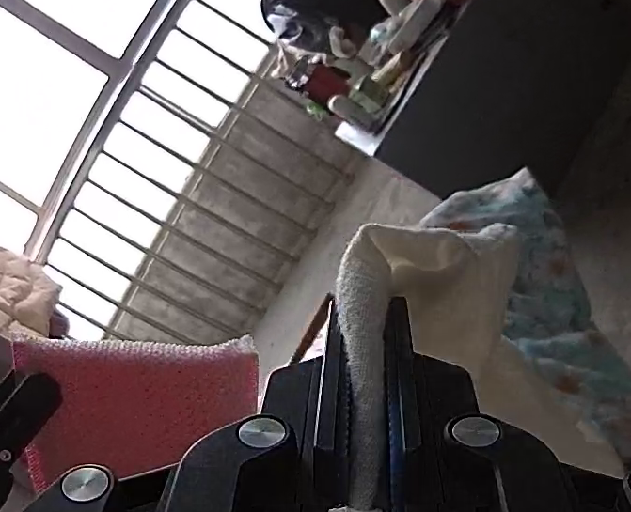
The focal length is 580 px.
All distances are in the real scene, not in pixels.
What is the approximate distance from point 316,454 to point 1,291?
2261mm

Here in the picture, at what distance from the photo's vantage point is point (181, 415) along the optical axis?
25.1 centimetres

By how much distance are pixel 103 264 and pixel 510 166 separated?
1.925m

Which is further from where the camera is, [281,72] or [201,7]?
[201,7]

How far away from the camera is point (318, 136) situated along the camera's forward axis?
2.418 metres

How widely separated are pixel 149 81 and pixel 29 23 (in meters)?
0.653

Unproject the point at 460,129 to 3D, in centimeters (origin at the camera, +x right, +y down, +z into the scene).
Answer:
(28.2, -24.5, 108.1)

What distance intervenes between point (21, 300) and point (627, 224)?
2034 millimetres

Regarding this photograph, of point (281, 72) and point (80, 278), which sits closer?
point (281, 72)

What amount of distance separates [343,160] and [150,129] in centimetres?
83.6

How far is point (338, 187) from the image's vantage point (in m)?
2.507

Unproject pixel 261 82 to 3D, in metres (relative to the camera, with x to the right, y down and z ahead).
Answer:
(-0.229, -0.709, 2.298)

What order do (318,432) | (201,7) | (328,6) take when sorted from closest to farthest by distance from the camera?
(318,432) → (328,6) → (201,7)

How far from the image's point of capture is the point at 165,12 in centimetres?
212.1

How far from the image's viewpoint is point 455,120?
3.525 feet

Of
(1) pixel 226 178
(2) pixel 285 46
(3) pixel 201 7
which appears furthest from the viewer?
(1) pixel 226 178

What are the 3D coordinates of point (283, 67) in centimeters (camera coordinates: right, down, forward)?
(-11.1, -61.1, 181.1)

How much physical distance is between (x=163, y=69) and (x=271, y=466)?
2.355 metres

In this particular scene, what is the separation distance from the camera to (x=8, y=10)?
2.129 m

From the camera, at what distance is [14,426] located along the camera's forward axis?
0.702ft

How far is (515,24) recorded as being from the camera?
1029 mm

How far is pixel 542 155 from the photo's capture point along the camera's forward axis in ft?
3.690

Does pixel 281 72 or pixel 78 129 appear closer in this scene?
pixel 281 72
